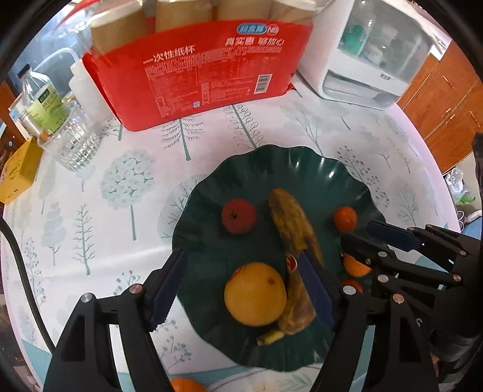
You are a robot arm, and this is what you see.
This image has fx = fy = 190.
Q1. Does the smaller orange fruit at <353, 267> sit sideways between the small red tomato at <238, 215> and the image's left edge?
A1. no

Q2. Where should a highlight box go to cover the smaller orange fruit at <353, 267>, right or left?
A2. right

